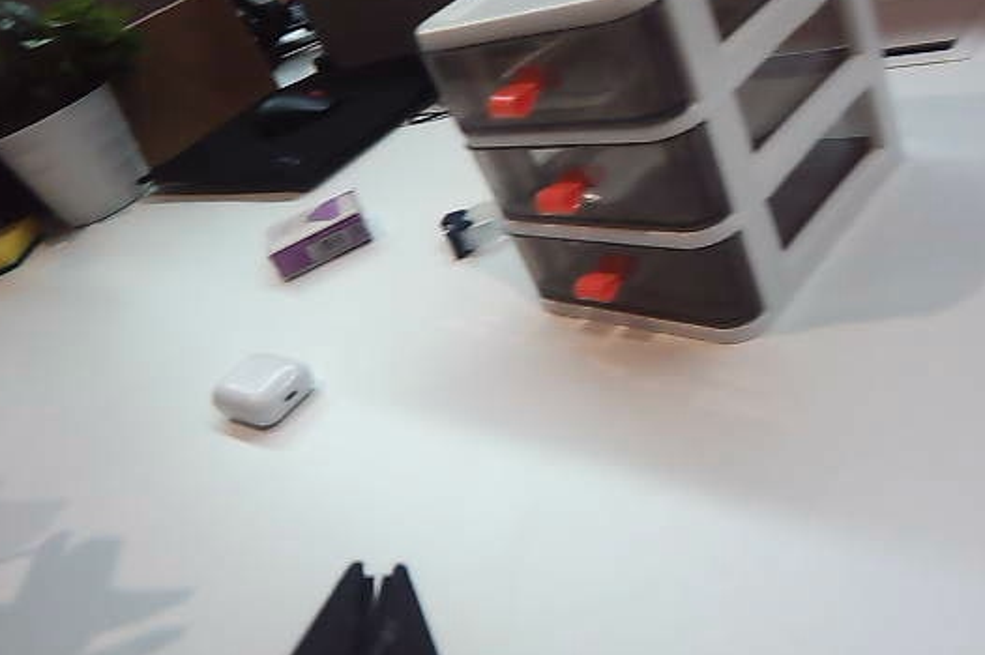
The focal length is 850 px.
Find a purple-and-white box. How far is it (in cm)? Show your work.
Location: (326, 232)
Edge pixels: (270, 258), (361, 214)
Size in the image = sqrt((361 - 270)^2 + (258 - 214)^2) = 101 px
Physical size ≈ 7.4 cm
Depth = focal length * physical size / size in the image = 850 * 7.4 / 101 = 62.3 cm
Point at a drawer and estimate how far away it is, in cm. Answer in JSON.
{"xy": [705, 285], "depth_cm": 36.4}
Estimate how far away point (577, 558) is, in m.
0.307
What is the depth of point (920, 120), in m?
0.464
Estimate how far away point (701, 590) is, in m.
0.276
